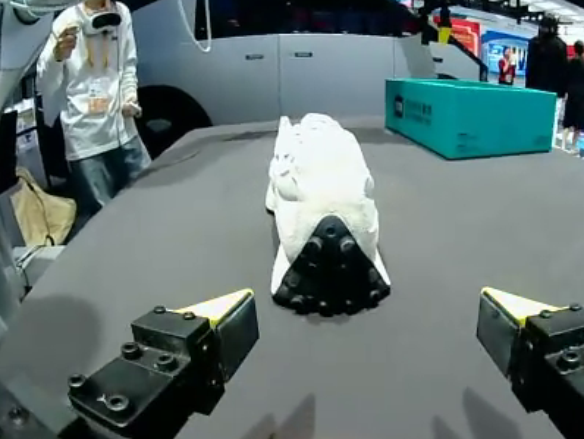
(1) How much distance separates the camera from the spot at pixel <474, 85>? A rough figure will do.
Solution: ~29 inches
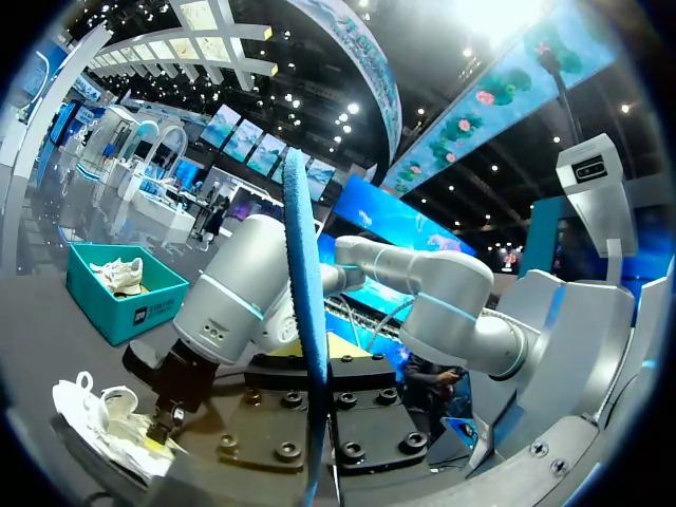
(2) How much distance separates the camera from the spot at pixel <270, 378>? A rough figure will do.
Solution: ~3 inches
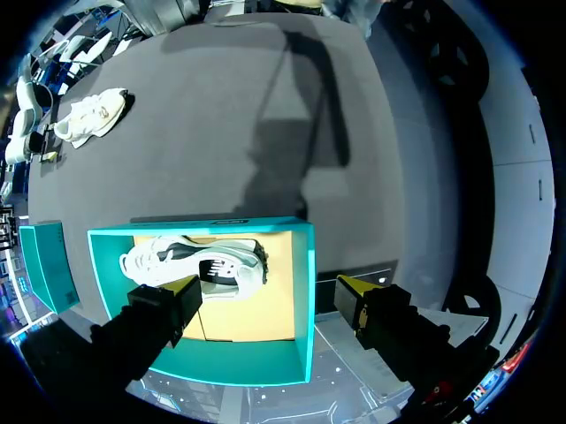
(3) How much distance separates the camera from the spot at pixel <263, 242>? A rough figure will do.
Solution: ~14 inches
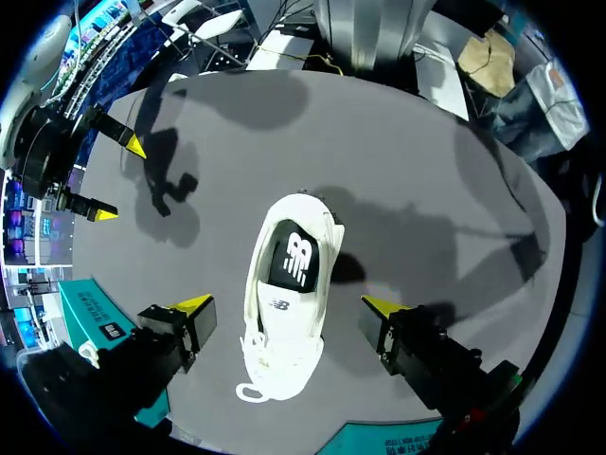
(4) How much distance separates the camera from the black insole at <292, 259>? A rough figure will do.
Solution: ~9 inches
